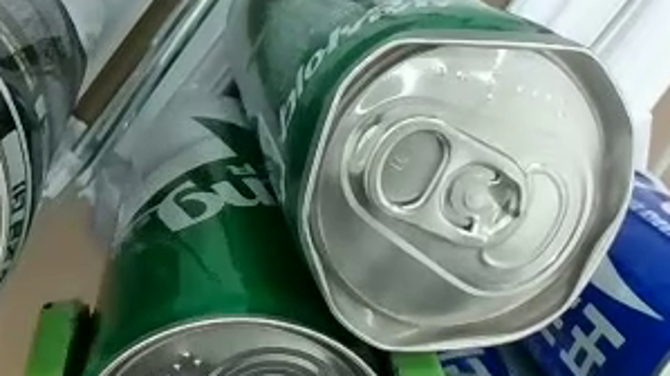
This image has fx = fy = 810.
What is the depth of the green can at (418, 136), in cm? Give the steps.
Physical size ≈ 4.9 cm
Endpoints: (280, 197), (596, 59)
Size in the image = √((596 − 280)² + (197 − 59)²) = 345 px
Depth = focal length × physical size / size in the image = 810 × 4.9 / 345 = 11.5 cm
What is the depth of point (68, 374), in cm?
11.7
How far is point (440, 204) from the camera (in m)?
0.110
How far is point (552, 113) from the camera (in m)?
0.111
